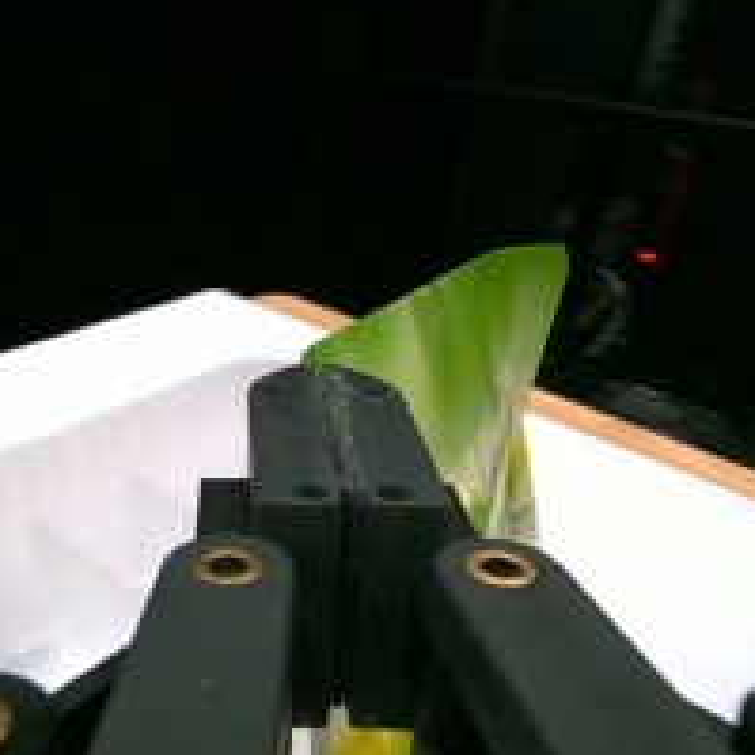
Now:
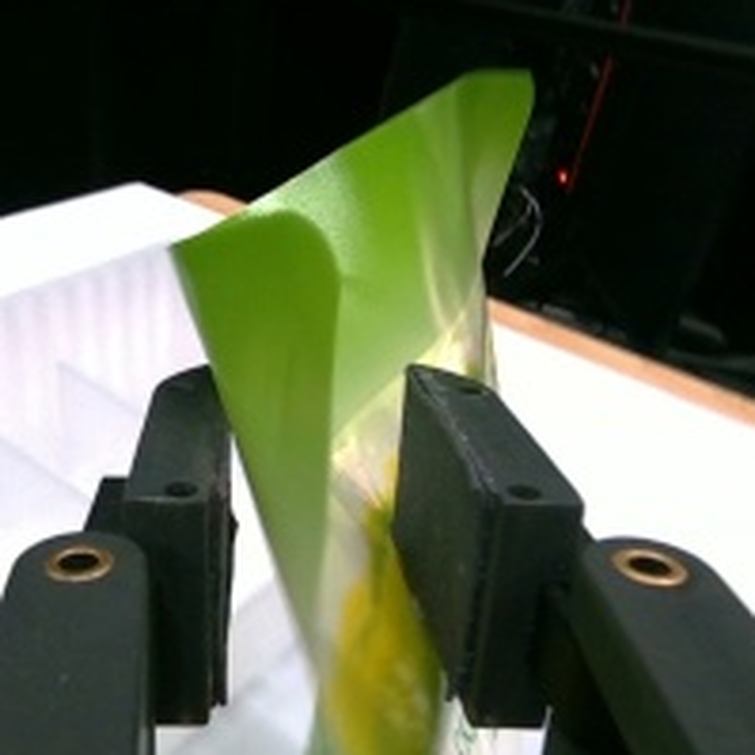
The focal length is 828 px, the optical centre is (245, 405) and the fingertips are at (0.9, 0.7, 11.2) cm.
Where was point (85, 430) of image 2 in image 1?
[153, 539]
